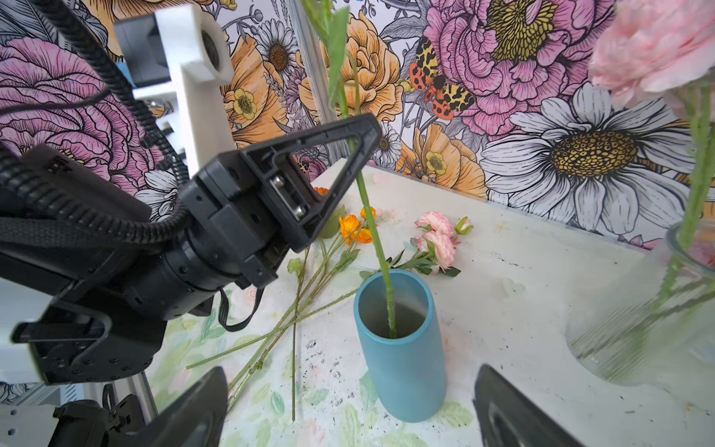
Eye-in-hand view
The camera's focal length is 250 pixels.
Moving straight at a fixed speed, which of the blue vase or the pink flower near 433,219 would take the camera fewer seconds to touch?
the blue vase
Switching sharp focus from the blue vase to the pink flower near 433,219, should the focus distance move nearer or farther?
farther
